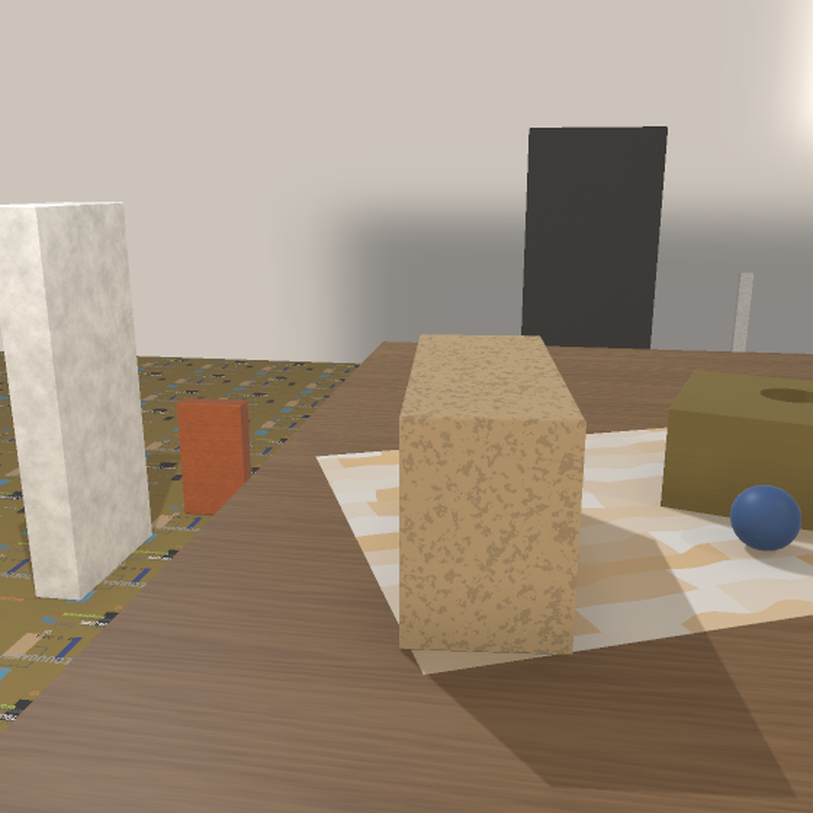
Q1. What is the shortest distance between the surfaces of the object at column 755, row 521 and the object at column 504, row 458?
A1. 4.4 inches.

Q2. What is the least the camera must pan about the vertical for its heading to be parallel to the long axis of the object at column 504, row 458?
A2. 4°.

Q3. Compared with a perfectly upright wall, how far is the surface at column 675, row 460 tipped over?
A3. 0°.

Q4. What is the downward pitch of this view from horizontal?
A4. 15°.

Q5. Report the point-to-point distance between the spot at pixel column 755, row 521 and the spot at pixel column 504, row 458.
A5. 8.1 inches.

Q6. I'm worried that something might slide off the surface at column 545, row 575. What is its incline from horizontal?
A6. 90°.

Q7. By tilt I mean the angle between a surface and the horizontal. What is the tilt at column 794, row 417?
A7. 2°.

